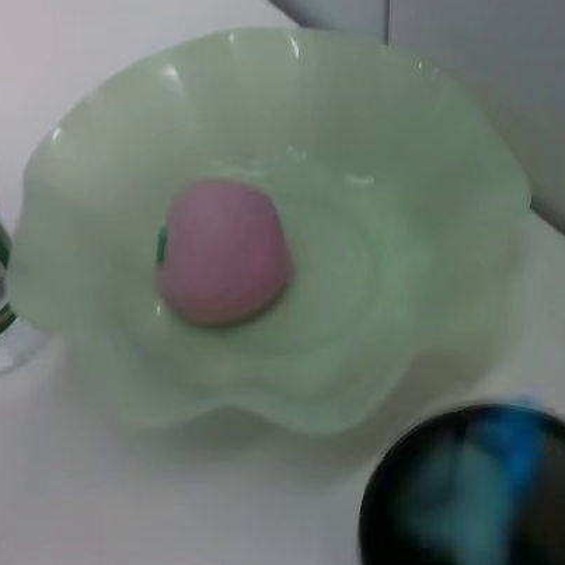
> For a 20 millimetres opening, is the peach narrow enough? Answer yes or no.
no
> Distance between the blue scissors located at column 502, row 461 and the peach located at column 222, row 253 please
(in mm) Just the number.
154
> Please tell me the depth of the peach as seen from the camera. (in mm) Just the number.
357
